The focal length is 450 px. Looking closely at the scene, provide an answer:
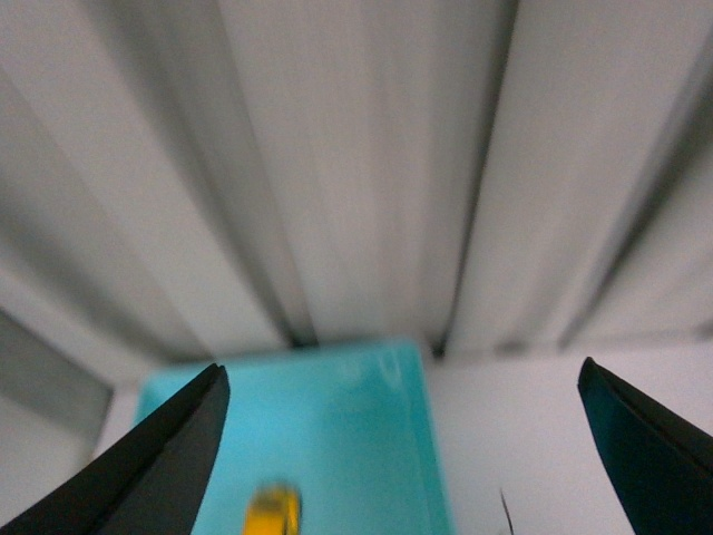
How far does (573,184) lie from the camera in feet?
0.85

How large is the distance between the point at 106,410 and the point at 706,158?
1.859 feet

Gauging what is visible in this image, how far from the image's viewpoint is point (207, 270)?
11.74 inches

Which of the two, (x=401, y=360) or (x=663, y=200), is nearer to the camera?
(x=663, y=200)

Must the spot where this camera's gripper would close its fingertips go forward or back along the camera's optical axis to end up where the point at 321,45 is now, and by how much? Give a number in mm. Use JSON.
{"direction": "forward", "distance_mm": 89}

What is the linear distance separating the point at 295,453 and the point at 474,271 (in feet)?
0.81

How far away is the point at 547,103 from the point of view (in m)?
0.21

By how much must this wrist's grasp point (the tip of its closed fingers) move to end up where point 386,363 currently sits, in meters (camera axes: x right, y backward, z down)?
(0.017, -0.287, 0.057)

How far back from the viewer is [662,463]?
76mm

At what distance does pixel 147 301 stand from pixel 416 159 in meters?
0.24

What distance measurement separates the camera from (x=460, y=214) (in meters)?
0.30

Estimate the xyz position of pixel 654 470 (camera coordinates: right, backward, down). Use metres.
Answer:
(0.053, -0.078, 0.035)

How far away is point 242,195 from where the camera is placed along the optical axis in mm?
274

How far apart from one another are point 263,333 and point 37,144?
20.8 cm

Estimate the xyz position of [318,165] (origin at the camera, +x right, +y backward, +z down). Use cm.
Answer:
(-2.1, -24.0, -5.8)

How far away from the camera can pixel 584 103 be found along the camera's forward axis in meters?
0.21

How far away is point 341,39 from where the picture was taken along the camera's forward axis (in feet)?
0.62

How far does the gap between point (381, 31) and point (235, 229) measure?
0.499 ft

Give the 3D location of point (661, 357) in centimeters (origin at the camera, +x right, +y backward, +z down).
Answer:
(31.7, -45.8, 8.7)

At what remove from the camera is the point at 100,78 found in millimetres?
186

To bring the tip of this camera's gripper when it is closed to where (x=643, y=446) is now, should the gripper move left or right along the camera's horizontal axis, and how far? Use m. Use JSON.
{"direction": "right", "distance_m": 0.044}

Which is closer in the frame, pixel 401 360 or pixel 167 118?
pixel 167 118

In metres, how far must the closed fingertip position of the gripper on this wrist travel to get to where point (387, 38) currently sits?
0.16

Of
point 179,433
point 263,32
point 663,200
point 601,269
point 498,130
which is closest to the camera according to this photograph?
point 179,433

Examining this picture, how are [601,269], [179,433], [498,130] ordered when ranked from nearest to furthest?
[179,433]
[498,130]
[601,269]

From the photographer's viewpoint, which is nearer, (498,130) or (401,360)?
(498,130)

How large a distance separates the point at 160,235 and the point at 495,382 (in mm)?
351
